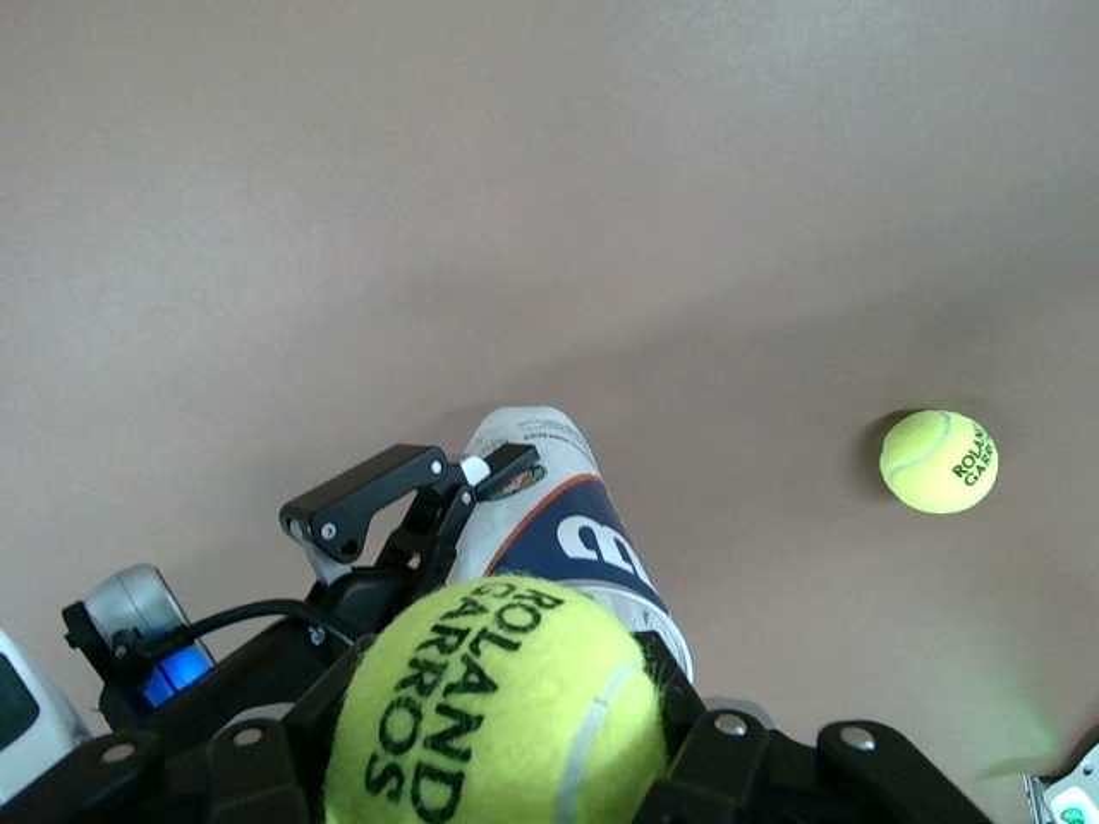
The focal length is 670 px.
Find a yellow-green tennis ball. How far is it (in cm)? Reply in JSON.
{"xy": [502, 704], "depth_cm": 9.3}
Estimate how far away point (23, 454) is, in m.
0.537
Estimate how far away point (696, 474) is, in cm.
49.3
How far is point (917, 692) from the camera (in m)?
0.547
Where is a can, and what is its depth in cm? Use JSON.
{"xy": [552, 524], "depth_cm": 24.6}
